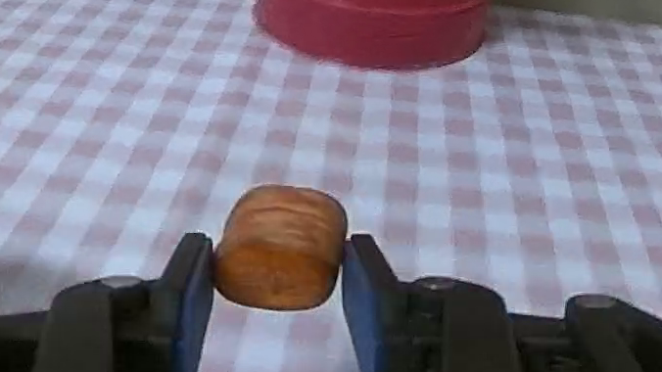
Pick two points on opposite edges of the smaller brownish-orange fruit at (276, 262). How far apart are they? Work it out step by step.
Actual size ≈ 2.5 cm
Endpoints: (266, 309), (294, 186)
Size in pixels = √((294 - 266)² + (309 - 186)²) = 126 px
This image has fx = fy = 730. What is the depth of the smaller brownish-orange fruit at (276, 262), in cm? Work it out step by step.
Depth = focal length × actual size / size in pixels = 730 × 2.5 / 126 = 14.5 cm
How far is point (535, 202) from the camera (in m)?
0.312
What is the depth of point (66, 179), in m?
0.311
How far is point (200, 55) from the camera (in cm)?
42.0
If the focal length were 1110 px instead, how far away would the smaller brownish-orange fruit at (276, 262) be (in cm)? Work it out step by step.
Depth = focal length × actual size / size in pixels = 1110 × 2.5 / 126 = 22.0 cm
